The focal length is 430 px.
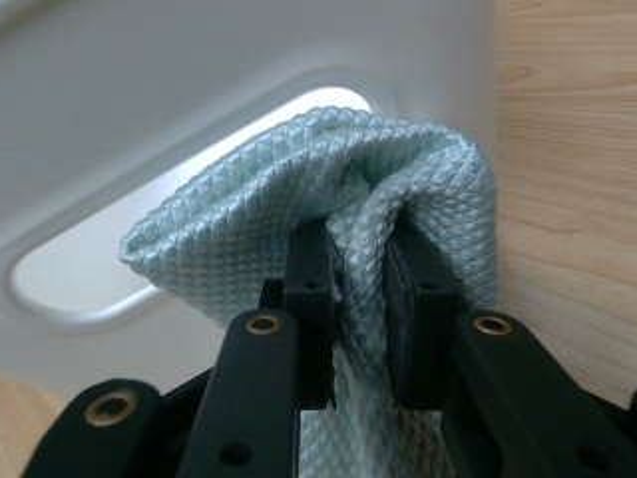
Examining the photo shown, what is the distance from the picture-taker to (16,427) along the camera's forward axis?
205 millimetres

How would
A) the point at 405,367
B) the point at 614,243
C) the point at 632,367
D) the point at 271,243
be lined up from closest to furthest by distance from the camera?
1. the point at 405,367
2. the point at 271,243
3. the point at 632,367
4. the point at 614,243

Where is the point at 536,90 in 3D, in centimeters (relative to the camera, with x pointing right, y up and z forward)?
(11.0, 7.5, 21.9)

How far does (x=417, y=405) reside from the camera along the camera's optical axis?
0.082 metres

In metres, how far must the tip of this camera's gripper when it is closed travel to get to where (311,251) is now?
0.025

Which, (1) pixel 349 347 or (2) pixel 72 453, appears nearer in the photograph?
(2) pixel 72 453

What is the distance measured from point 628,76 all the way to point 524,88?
0.143ft

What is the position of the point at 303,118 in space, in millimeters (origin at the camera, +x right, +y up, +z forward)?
(-3, 27, 96)

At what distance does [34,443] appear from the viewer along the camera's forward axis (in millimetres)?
195

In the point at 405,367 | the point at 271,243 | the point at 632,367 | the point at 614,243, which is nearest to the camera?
the point at 405,367

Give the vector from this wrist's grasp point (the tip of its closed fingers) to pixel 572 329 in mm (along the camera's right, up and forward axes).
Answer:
(80, -24, 35)

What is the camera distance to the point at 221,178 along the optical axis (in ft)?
0.305

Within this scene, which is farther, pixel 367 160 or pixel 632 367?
pixel 632 367

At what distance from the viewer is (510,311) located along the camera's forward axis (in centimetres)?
15.8

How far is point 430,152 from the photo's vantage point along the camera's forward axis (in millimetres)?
99

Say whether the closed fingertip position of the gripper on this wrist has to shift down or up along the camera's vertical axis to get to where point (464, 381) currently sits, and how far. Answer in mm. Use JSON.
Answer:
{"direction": "down", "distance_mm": 17}

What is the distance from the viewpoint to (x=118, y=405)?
0.199ft

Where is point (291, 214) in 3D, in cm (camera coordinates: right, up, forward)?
(-0.6, 0.6, 9.7)

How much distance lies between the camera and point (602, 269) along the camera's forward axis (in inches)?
6.15

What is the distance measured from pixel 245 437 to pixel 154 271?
5.2 centimetres

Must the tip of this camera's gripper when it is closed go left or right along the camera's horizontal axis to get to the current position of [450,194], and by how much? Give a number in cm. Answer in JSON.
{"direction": "right", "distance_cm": 2.2}

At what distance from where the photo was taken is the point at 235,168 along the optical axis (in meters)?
0.093

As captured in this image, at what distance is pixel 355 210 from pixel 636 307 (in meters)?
0.112

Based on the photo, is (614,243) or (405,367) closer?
(405,367)

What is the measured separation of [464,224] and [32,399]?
226mm

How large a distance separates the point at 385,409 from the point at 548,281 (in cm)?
10.4

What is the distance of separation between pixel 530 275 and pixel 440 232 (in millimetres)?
86
